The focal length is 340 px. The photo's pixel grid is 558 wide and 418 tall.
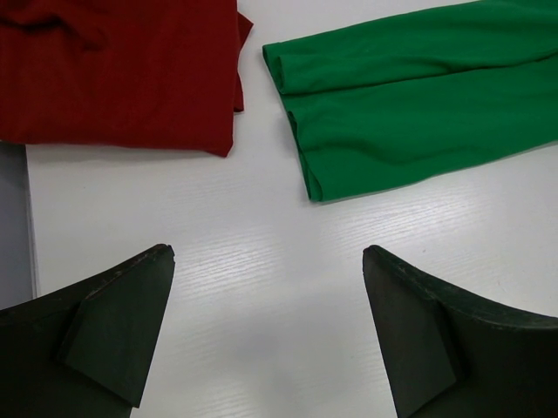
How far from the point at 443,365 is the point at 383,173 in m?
0.286

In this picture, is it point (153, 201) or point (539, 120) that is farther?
point (539, 120)

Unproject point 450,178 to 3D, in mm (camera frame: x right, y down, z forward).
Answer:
(180, -37, 361)

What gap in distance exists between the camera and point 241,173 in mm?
343

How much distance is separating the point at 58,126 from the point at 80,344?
0.268 meters

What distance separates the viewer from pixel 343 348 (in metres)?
0.312

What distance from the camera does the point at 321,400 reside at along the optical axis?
0.984 ft

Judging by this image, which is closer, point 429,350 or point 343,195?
point 429,350

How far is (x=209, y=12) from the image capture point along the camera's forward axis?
1.047ft

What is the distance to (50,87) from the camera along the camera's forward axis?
286 mm

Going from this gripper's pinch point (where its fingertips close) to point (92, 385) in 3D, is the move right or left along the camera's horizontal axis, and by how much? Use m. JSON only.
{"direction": "left", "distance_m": 0.043}

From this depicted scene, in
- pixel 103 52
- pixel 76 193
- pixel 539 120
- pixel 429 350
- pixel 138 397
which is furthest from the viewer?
pixel 539 120

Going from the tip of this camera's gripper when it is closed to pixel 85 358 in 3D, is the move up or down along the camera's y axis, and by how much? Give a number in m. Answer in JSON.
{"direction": "down", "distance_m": 0.020}

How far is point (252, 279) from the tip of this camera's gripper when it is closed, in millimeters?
177

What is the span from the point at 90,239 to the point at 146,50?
0.588 feet

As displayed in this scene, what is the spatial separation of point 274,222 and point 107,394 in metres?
0.248

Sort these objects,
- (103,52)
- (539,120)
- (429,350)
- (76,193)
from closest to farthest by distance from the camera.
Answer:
(429,350), (103,52), (76,193), (539,120)

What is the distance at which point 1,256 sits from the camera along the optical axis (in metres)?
0.307

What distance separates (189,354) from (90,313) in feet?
0.786

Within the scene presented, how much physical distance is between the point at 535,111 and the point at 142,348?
45.3cm

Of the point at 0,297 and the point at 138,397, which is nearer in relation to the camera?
the point at 138,397

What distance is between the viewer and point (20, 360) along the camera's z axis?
63mm

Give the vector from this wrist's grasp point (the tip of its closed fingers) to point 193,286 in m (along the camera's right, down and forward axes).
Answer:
(-0.075, 0.050, 0.165)

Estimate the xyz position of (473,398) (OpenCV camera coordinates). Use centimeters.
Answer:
(4.0, 3.8, 7.0)

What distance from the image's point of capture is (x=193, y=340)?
303mm

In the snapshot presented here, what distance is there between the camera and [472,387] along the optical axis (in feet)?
0.223

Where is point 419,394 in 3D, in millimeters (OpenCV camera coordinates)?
(38, 49, 92)
